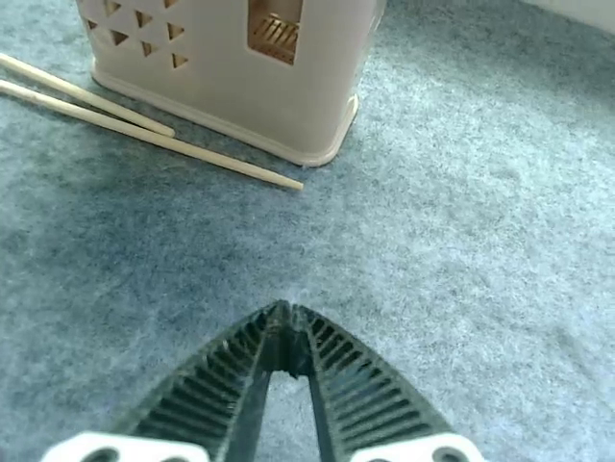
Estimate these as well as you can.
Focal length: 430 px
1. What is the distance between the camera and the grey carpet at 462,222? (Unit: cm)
23.2 centimetres.
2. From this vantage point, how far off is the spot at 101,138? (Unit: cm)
21.6 centimetres.
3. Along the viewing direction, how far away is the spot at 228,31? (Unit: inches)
7.3 inches.
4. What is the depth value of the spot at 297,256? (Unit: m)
0.201 metres.
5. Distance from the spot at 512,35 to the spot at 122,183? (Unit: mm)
315 millimetres.
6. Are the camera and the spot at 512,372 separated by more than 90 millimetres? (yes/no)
Yes.
